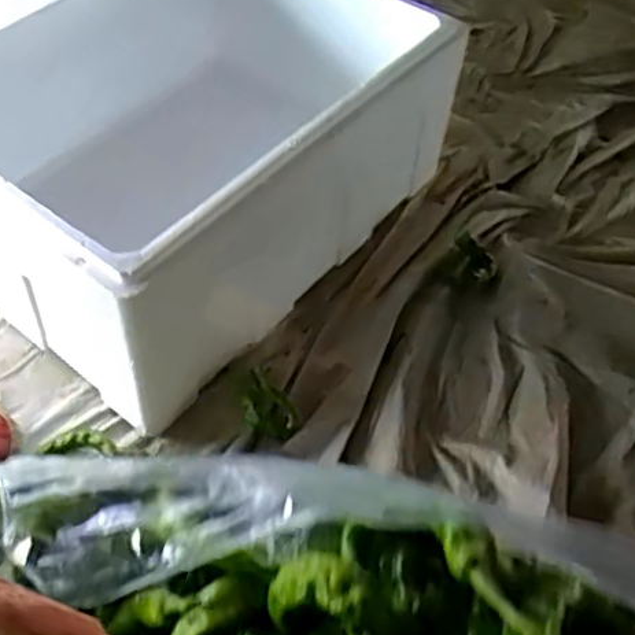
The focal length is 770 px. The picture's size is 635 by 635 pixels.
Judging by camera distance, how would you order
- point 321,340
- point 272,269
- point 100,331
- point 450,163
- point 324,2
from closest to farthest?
point 100,331 → point 272,269 → point 321,340 → point 324,2 → point 450,163

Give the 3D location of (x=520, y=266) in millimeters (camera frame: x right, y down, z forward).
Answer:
(255, -66, 981)

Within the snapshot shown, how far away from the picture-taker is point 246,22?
1.08 meters

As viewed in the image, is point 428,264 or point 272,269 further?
point 428,264

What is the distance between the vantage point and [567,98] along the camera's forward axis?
1.23 meters

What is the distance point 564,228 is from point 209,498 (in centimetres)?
78.0

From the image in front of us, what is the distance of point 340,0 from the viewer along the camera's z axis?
1.00m

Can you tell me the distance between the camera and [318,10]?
1032mm

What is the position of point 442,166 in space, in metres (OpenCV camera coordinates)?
(0.188, -0.229, 1.154)

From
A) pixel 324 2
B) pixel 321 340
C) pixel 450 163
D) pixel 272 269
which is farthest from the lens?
pixel 450 163

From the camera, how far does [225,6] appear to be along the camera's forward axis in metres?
1.08

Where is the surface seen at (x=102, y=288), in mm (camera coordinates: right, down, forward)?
(-182, -25, 639)

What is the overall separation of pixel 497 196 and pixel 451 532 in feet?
2.62

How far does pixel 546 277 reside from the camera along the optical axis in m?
0.97

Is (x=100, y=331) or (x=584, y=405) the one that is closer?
(x=100, y=331)

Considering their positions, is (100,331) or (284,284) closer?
(100,331)

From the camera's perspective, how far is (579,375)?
2.906 ft

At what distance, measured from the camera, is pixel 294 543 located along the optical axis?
0.39m

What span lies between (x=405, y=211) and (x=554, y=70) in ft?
1.52

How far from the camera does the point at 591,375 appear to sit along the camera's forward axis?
885 mm

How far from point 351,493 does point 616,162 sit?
36.21 inches

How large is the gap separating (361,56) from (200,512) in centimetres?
83.5

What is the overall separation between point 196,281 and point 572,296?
0.47 meters
